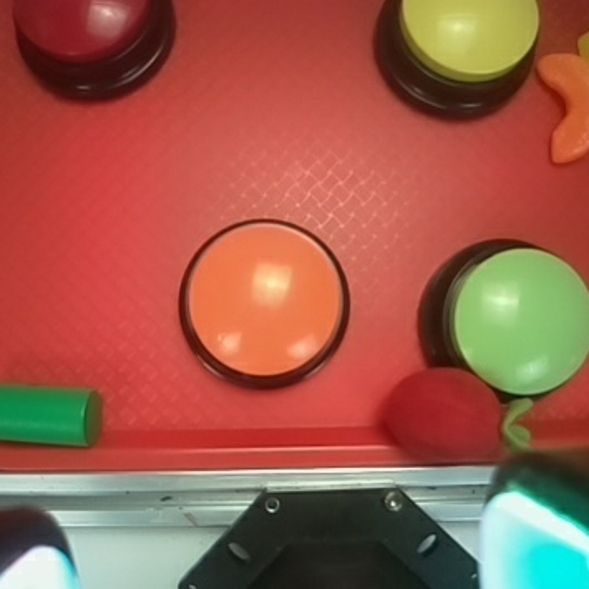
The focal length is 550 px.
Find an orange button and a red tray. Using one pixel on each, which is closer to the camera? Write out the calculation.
Orange button: at (264, 297), depth ≈ 25.6 cm
Red tray: at (281, 135), depth ≈ 29.0 cm
Comparison: 25.6 < 29.0
Closer to the camera: orange button
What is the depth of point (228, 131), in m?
0.290
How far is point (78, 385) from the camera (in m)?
0.286
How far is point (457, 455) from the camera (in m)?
0.252
